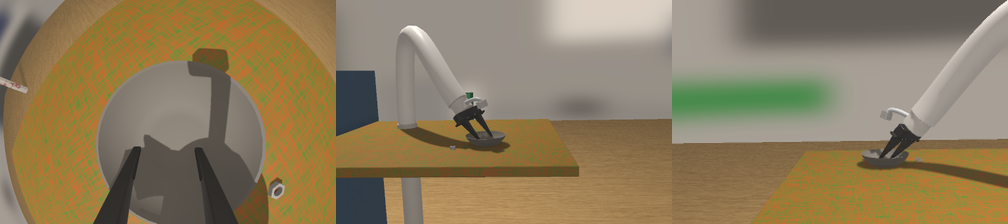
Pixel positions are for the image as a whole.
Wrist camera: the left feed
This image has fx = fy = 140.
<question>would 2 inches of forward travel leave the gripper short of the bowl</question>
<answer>no</answer>
